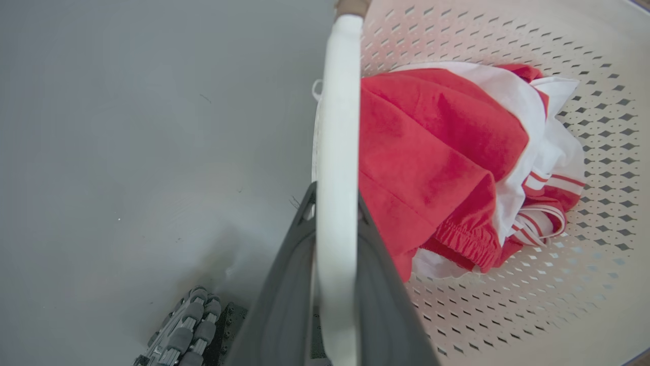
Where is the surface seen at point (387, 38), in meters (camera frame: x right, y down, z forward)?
(0.041, -0.088, 0.159)

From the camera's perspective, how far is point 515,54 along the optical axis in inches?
7.52

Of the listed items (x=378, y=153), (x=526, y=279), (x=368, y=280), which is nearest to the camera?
(x=368, y=280)

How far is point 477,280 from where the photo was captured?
0.216 metres

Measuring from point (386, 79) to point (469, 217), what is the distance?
103mm

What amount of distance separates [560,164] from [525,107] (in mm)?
106

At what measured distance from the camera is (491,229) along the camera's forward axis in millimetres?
173

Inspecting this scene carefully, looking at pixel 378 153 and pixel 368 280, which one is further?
pixel 378 153

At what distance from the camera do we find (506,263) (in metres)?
0.227

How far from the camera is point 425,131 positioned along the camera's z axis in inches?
5.85

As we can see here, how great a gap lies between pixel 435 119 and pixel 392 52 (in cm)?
5.7

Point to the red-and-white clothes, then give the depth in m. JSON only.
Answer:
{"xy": [431, 153], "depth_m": 0.148}

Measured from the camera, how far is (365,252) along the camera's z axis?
0.067 metres

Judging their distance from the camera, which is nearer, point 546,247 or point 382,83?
point 382,83

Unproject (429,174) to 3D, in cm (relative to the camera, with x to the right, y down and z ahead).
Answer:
(6.2, 0.0, 14.6)

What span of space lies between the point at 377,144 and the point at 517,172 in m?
0.116

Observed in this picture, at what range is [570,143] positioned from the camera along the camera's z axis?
22.2cm

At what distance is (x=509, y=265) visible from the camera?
22.4 cm
